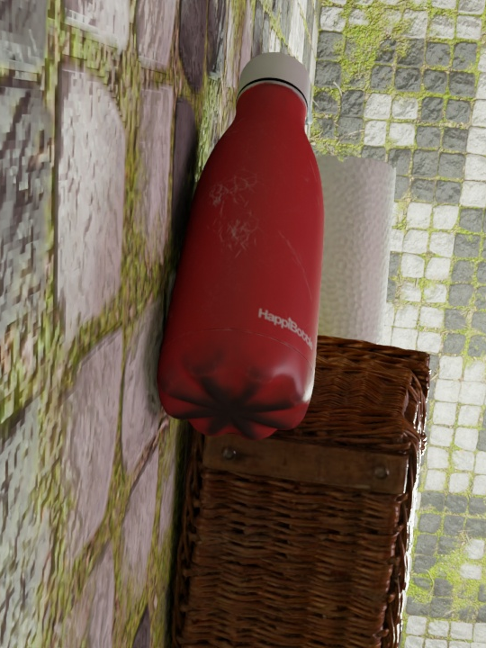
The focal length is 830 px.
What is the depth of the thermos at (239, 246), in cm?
44.2
